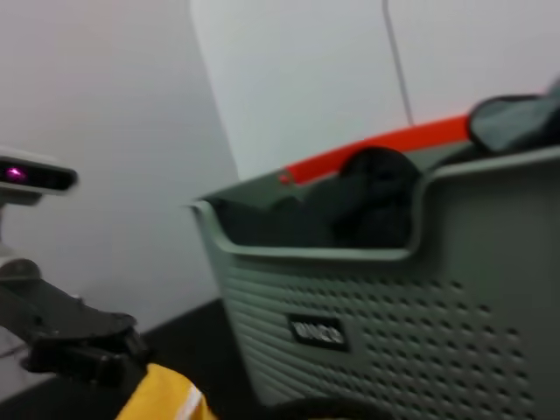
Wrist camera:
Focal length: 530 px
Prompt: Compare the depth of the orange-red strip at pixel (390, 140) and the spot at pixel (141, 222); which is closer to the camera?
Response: the orange-red strip at pixel (390, 140)

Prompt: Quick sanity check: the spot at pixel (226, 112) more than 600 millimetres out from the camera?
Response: yes

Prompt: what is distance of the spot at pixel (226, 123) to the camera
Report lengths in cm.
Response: 83.2 centimetres

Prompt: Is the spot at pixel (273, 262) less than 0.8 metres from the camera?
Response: yes

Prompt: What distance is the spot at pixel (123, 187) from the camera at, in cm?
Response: 74.1 centimetres

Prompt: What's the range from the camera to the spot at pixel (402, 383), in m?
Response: 0.276 metres

